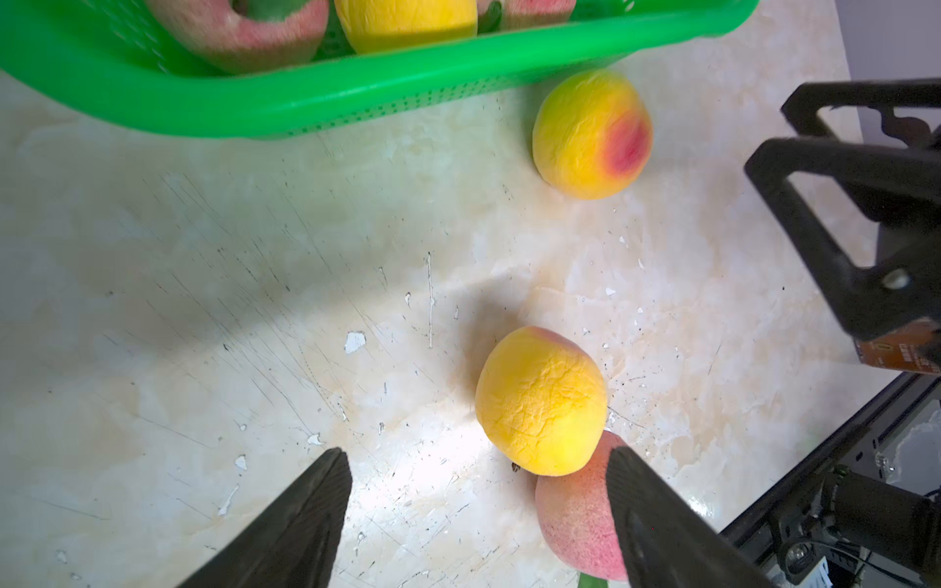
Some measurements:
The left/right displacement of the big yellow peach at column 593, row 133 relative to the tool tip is 7 cm right.
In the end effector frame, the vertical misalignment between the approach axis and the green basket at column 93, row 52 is 10 cm up.
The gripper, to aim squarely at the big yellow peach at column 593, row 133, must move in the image up.
